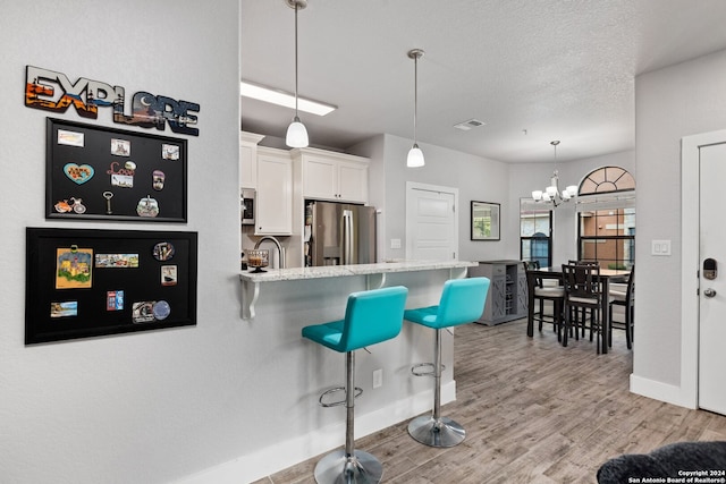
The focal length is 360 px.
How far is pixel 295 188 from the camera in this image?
4.46m

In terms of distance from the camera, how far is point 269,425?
2008mm

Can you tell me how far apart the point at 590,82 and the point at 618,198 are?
3.37 m

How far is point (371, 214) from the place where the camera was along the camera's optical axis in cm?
480

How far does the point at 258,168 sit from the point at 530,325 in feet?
13.4

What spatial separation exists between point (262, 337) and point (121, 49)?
1549 millimetres

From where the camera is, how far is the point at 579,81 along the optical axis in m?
3.21

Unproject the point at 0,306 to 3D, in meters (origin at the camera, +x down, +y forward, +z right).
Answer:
(0.25, 1.38, -1.41)

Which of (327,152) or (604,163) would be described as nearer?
(327,152)

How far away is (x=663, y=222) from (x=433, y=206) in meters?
2.83

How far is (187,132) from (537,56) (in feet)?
8.58

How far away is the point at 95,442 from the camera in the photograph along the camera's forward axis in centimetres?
156

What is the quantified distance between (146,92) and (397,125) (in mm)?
3201

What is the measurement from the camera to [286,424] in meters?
2.07

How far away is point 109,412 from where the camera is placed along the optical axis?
1.59m

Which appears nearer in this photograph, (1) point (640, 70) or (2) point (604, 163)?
(1) point (640, 70)

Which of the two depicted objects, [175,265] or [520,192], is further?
[520,192]

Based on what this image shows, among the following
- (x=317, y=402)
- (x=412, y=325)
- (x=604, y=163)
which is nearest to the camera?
(x=317, y=402)

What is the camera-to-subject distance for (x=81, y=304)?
1.52 meters

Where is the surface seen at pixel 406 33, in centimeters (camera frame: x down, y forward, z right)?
(-146, 248, 30)

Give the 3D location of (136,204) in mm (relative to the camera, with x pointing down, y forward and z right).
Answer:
(-174, 1648, -1050)

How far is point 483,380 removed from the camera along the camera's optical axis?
3.36 meters

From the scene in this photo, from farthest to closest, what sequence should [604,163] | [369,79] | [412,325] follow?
1. [604,163]
2. [369,79]
3. [412,325]
